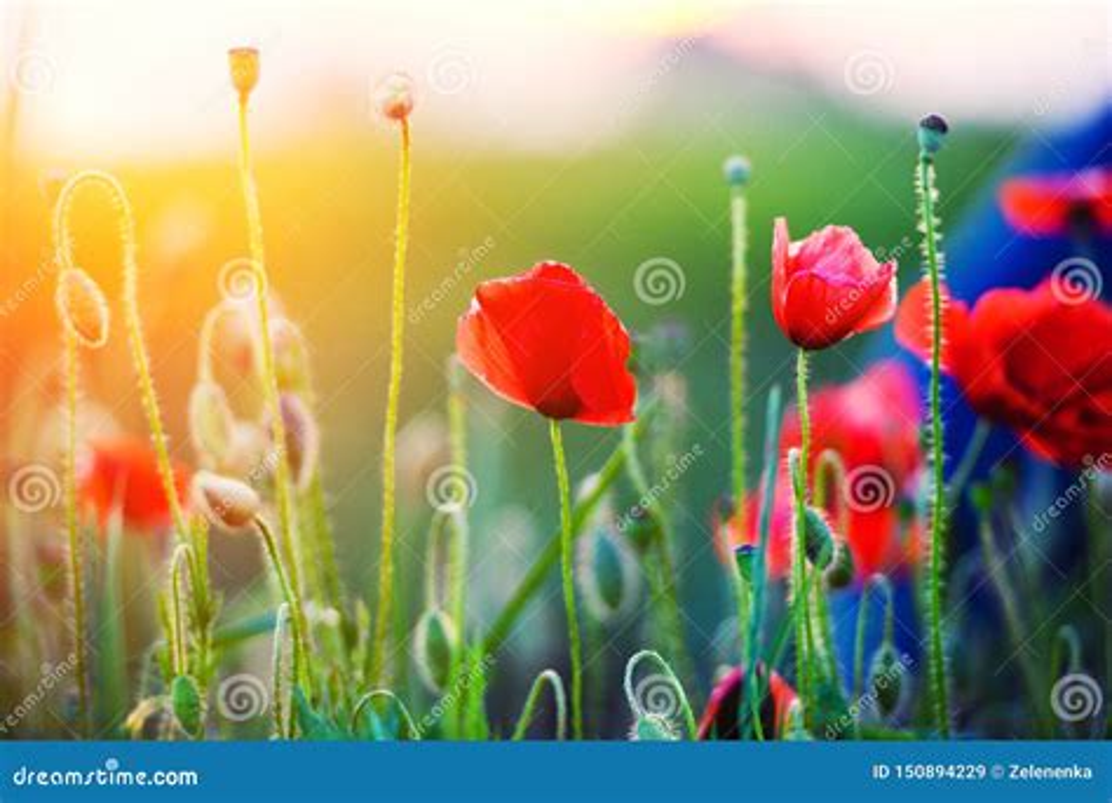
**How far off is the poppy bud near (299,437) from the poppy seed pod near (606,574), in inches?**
3.8 inches.

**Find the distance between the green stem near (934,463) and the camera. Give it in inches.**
24.2 inches.

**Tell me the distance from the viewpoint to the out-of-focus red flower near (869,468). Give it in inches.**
25.3 inches.

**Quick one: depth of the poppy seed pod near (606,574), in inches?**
24.9 inches.

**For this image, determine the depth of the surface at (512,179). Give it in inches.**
26.3 inches.

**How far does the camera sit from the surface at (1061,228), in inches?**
26.1 inches.

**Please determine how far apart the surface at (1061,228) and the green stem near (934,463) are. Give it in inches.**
3.7 inches.

